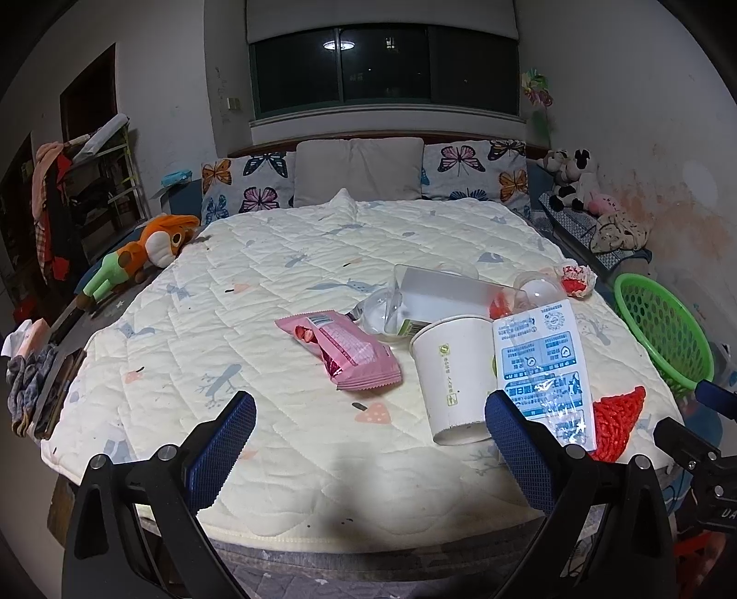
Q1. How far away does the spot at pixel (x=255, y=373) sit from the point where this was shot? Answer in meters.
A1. 0.266

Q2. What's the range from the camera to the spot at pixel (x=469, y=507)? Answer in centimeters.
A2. 15.6

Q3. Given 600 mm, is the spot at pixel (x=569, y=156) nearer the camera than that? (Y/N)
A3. N

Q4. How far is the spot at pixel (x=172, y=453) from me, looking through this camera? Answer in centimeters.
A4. 6.2

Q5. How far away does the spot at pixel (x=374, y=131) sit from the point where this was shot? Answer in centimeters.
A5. 165.3

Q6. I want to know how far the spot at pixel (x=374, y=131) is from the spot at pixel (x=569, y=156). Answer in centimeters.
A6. 125.8

